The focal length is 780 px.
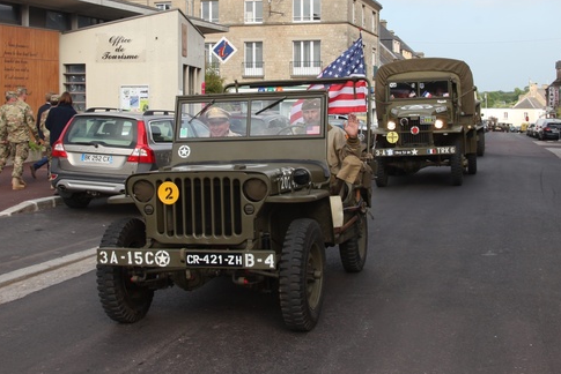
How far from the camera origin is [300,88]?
8.61m

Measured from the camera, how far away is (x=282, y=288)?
5.43m

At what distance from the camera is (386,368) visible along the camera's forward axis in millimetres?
4975

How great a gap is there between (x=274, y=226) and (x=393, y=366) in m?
1.42

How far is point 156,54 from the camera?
22.9 metres

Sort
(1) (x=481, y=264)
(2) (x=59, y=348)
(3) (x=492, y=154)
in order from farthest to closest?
(3) (x=492, y=154) > (1) (x=481, y=264) > (2) (x=59, y=348)

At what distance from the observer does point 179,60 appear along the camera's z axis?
23.4m

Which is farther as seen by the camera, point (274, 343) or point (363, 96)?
point (363, 96)

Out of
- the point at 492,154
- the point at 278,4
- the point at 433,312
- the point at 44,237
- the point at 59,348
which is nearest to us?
the point at 59,348

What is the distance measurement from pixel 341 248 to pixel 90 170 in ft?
17.7

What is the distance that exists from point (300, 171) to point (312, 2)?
160ft

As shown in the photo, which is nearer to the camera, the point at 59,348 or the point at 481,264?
the point at 59,348

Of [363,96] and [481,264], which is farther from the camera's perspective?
[363,96]

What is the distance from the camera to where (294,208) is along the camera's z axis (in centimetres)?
599

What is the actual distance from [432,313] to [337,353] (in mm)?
1325

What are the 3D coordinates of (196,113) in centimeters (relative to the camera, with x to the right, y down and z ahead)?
(-82, -72, 752)

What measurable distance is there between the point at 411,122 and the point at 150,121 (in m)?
6.97

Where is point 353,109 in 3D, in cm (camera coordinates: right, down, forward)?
(100, -107, 1063)

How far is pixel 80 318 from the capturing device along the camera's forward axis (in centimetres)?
613

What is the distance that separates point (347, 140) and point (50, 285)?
10.2 ft

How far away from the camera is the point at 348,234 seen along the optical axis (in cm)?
717

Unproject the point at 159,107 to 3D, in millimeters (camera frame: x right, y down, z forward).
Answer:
(-3685, -2409, 23389)

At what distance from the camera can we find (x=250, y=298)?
674cm
